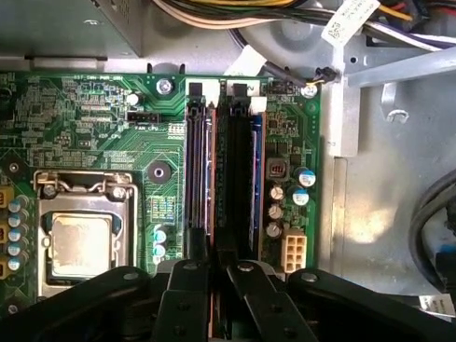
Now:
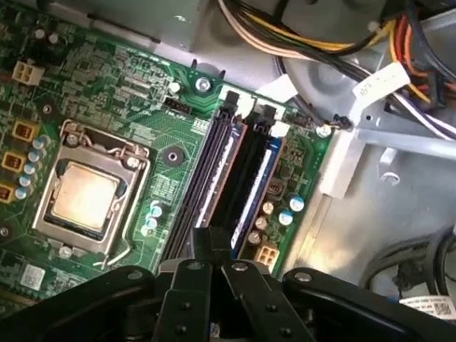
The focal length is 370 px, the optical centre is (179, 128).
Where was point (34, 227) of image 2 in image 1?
[41, 294]
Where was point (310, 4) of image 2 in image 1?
out of view
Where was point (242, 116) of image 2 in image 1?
[214, 104]
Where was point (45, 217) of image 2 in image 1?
[48, 280]
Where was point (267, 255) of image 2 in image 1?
[294, 244]
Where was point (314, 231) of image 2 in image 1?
[340, 200]
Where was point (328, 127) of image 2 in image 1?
[312, 84]
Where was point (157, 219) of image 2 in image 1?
[163, 244]
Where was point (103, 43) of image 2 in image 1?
[48, 80]
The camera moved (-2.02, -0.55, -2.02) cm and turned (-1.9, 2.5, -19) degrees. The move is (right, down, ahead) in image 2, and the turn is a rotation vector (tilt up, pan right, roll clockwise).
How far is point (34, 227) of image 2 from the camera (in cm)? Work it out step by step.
Same point in image 1: (41, 294)
Lens distortion: small
With the camera's turn undone = (41, 294) rotated by (1.9, -2.5, 19) degrees = (-21, 226)
Shift in x = -21 − 34 = -55 px
Pixels from centre = -21 − 179 = -200 px
Depth = (focal length × move right − pixels from centre × move ahead) ÷ shift = (370 × (-2.02) − (-200) × (-2.02)) ÷ (-55) = (-747.4 − 404) ÷ (-55) = -1151.4 ÷ (-55) = 20.9 cm
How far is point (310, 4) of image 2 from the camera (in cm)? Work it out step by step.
Same point in image 1: out of view, so can't triangulate
Depth by eye ≈ 21.1 cm
